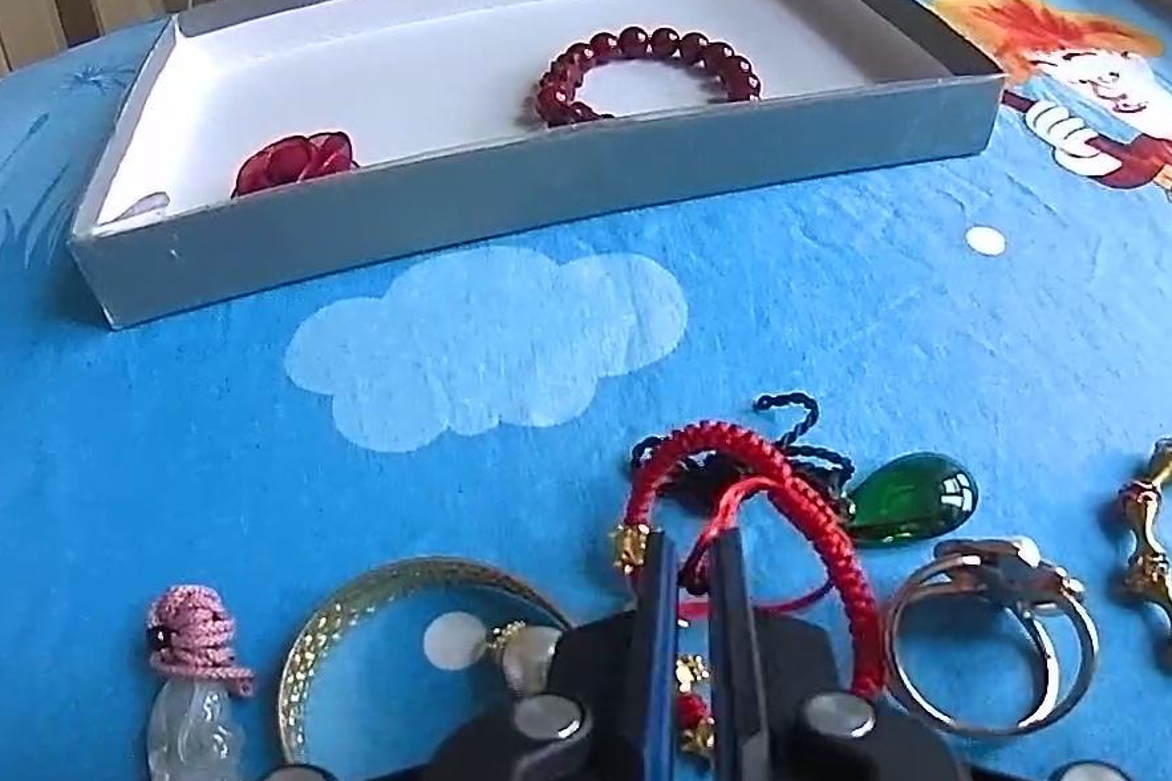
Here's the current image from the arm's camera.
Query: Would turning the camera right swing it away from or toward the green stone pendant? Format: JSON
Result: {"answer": "toward"}
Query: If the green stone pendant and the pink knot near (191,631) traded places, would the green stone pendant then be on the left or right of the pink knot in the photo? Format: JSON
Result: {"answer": "left"}
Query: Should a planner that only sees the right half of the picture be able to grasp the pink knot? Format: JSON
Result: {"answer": "no"}
